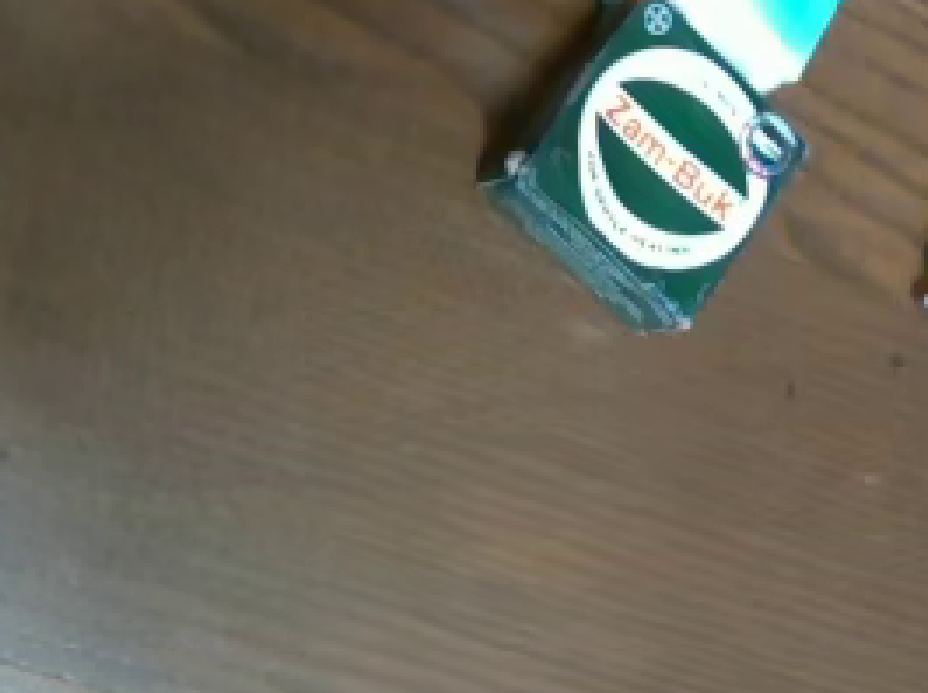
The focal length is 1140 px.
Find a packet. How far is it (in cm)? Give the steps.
Pixel: (642, 183)
Edges: (574, 272), (733, 72)
Apparent size = √((733 - 574)² + (272 - 72)²) = 256 px
Actual size ≈ 6.6 cm
Distance from the camera = focal length · actual size / apparent size = 1140 · 6.6 / 256 = 29.4 cm
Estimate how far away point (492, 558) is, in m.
0.300
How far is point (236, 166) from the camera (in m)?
0.281
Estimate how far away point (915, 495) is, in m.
0.337
